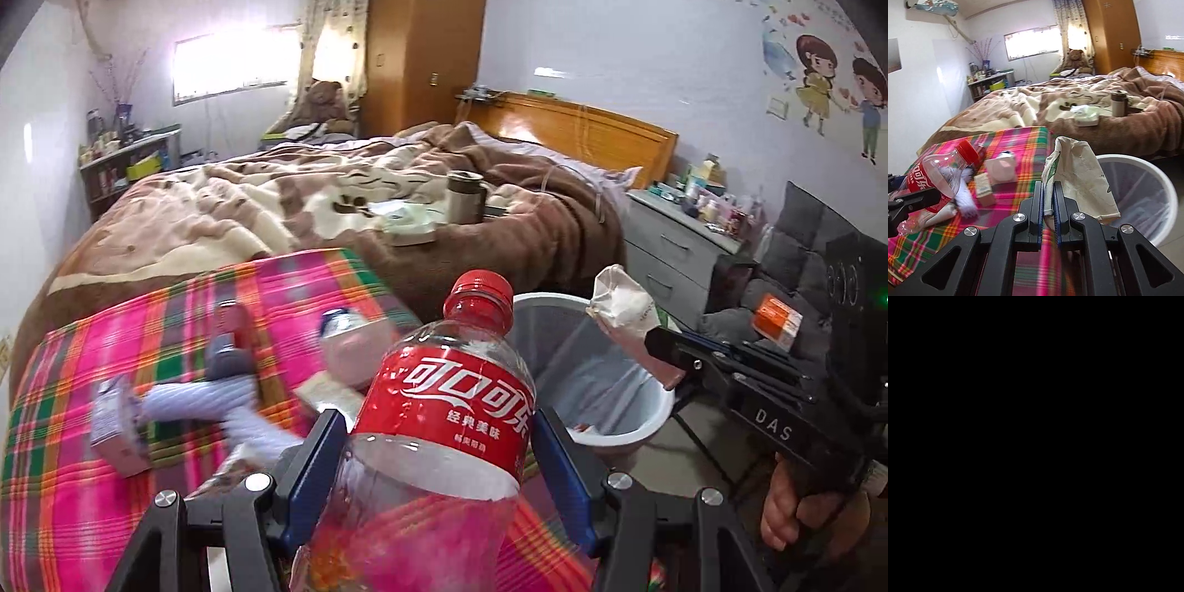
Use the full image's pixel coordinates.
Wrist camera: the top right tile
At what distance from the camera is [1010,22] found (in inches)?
81.17

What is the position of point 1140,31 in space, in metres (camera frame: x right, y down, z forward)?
(1.362, -1.568, 1.271)

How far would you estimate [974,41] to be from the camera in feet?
7.349

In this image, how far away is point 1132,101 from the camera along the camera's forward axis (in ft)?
2.486

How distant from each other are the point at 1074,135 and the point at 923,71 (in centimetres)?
182.6

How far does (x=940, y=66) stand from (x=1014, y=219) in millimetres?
2266

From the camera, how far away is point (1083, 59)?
7.243 ft

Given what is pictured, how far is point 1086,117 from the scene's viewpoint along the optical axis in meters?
0.620

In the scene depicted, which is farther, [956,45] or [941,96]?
[956,45]

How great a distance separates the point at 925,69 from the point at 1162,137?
7.321 ft

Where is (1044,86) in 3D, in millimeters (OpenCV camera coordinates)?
(75, -625, 1492)

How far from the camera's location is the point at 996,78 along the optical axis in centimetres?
237.2

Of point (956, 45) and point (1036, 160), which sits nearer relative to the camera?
point (1036, 160)

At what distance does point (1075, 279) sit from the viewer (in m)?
0.198

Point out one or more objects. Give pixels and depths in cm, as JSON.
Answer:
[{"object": "bin", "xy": [1165, 180], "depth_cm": 22.0}, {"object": "crumpled whitish paper bag", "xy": [1076, 172], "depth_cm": 13.9}, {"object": "small carton", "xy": [984, 189], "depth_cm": 28.4}, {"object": "pale round container", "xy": [1002, 168], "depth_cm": 31.9}, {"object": "pink plaid cloth", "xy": [1023, 142], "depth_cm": 46.9}]

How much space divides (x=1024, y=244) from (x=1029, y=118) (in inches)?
28.60

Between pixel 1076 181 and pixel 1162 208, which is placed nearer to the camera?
pixel 1076 181

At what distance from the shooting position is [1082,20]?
1.855 meters
